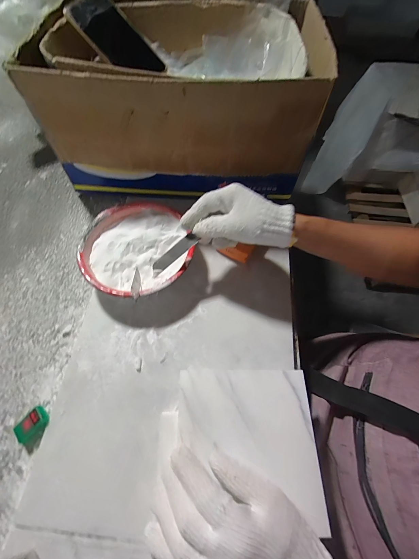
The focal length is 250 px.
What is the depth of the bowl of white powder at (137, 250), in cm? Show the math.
Edge pixels: (77, 250), (194, 250)
True span ≈ 18.7 cm
Apparent span = 194 − 77 = 117 px
Depth = focal length × true span / apparent span = 250 × 18.7 / 117 = 40.0 cm
